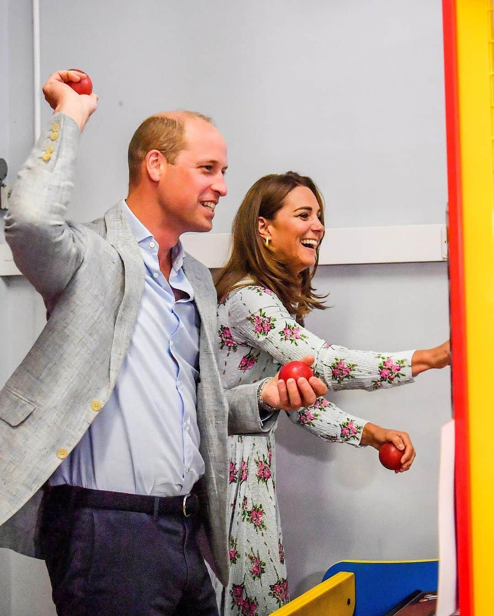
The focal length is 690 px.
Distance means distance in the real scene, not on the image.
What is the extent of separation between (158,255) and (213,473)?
517mm

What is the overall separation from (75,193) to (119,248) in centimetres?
127

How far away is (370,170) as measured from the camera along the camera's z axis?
2.34 m

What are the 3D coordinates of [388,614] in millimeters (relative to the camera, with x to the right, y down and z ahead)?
(354, 767, 1714)

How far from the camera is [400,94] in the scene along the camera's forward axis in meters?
2.31

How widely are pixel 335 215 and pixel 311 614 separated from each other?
131cm

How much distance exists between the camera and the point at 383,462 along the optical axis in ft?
5.92

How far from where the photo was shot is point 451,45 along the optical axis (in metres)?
0.78

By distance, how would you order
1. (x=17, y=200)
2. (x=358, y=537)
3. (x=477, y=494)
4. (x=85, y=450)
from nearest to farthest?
1. (x=477, y=494)
2. (x=17, y=200)
3. (x=85, y=450)
4. (x=358, y=537)

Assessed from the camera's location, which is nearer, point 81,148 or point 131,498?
point 131,498

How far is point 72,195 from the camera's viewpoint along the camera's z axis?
2.57 m

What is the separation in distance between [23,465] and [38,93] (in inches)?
70.0

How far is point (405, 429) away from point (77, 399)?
1345 mm

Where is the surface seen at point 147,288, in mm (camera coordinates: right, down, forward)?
(-215, -42, 1484)

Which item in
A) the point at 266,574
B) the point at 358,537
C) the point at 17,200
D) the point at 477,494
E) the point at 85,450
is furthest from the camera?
the point at 358,537

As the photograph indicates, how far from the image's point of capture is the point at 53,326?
1.30 m

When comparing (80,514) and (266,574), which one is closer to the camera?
(80,514)

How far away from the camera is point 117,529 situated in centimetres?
134

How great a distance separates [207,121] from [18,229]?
2.33 feet

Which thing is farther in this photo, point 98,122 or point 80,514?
point 98,122

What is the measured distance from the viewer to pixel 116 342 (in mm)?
1341

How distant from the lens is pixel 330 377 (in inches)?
71.5

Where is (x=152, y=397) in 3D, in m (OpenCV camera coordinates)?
(-0.20, 0.19, 1.42)
